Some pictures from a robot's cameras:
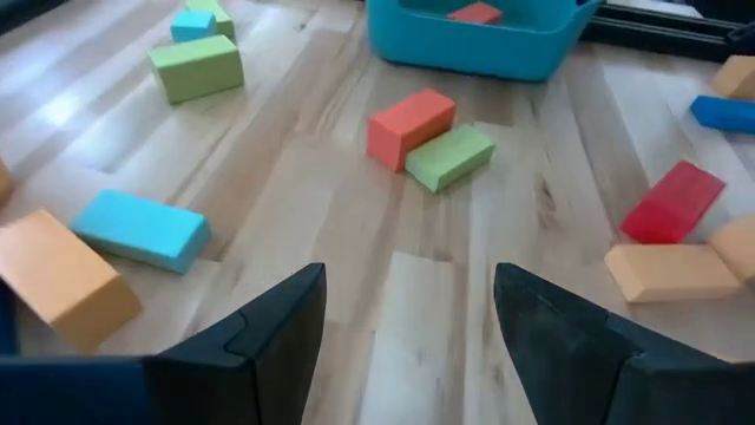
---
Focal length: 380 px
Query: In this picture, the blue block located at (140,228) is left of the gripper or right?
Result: left
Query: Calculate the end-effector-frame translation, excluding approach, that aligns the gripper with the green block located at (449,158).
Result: 3.6 centimetres to the right / 0.4 centimetres up
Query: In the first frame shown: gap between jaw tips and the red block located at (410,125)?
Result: approximately 16.0 centimetres
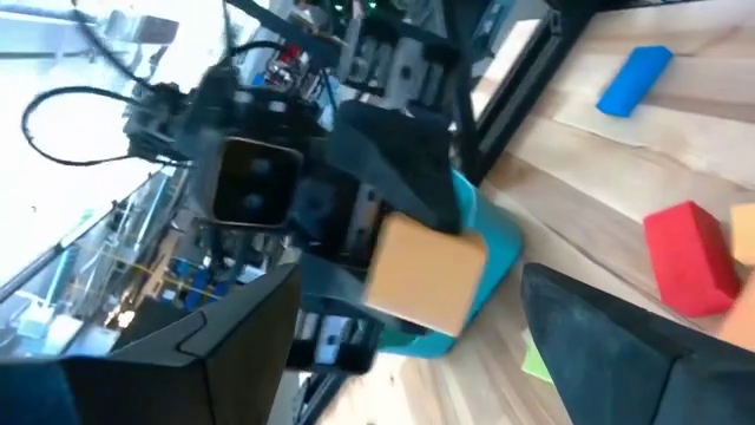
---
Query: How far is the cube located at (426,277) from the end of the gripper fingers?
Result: approximately 0.5 centimetres
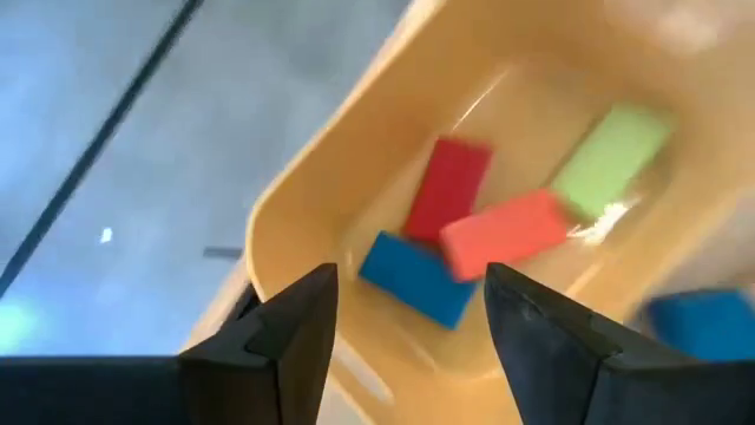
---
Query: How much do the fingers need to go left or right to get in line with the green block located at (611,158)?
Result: 10.4 centimetres to the right
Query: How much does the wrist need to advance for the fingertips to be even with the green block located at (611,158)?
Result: approximately 9.1 centimetres
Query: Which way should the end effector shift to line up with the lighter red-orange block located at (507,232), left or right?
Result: right
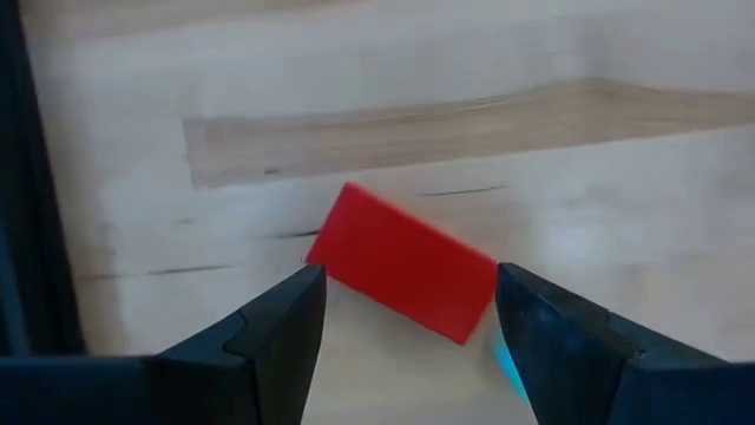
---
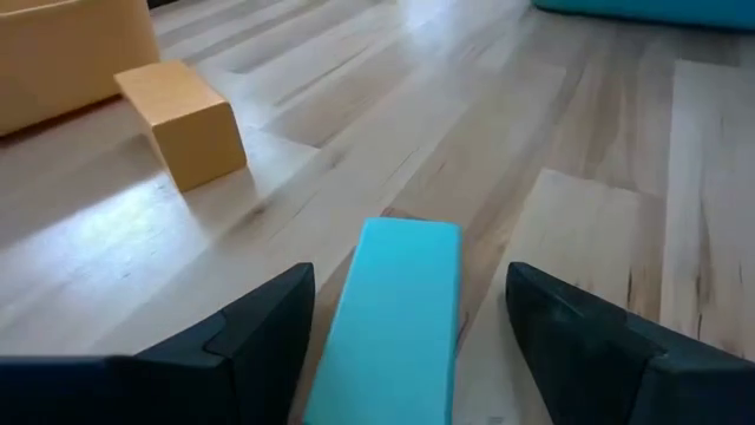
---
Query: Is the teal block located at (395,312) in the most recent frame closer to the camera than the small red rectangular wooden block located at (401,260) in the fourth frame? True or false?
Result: true
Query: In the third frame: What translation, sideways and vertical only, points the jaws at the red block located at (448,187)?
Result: 2.6 centimetres to the right / 0.0 centimetres up
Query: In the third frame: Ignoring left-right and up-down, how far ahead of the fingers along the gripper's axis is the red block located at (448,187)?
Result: approximately 10.1 centimetres
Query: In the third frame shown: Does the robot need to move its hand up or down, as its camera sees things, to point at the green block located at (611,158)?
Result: up
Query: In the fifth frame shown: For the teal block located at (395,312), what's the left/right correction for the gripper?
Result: 0.6 centimetres to the left
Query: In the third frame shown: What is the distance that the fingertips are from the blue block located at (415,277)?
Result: approximately 9.3 centimetres
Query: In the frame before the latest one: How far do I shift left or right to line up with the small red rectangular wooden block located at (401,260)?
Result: 0.3 centimetres to the left
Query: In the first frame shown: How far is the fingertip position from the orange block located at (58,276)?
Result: approximately 15.3 centimetres
